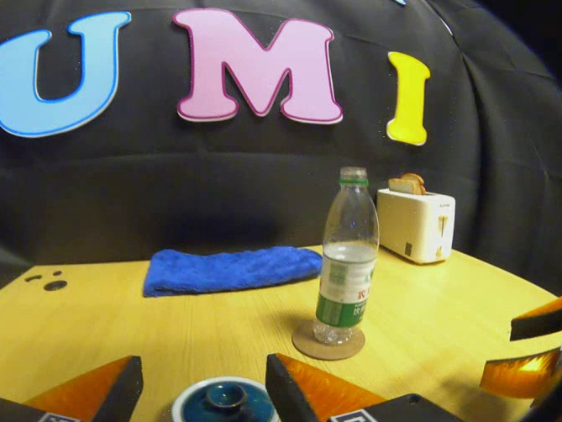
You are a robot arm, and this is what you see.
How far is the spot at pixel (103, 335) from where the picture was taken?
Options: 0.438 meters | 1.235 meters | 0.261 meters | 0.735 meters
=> 0.261 meters
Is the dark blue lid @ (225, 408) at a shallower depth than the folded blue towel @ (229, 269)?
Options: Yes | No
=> Yes
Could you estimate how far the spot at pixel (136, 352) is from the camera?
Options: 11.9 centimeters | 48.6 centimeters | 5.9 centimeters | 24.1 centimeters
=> 24.1 centimeters
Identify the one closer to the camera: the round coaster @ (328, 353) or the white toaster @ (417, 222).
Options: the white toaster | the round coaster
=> the round coaster
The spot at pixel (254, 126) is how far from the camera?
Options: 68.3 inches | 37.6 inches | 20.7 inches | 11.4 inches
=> 20.7 inches
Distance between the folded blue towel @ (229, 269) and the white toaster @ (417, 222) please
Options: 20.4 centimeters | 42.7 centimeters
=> 42.7 centimeters
